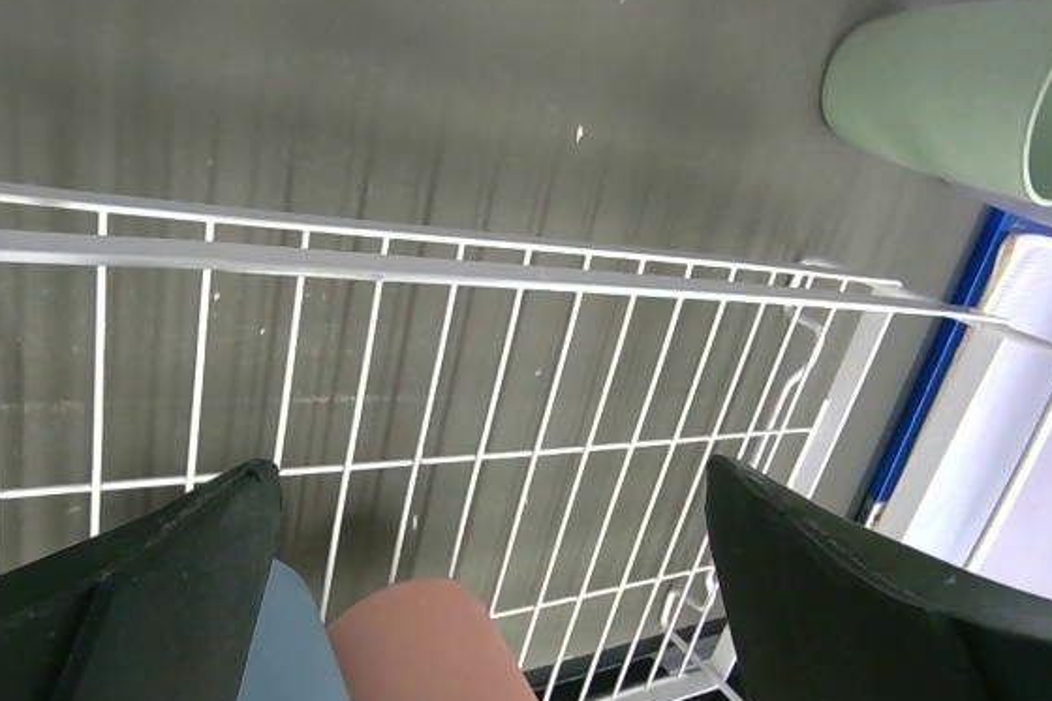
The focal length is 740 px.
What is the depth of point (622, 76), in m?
0.30
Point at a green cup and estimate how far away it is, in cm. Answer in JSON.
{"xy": [957, 93], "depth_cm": 28.9}
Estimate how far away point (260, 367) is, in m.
0.27
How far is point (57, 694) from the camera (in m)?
0.07
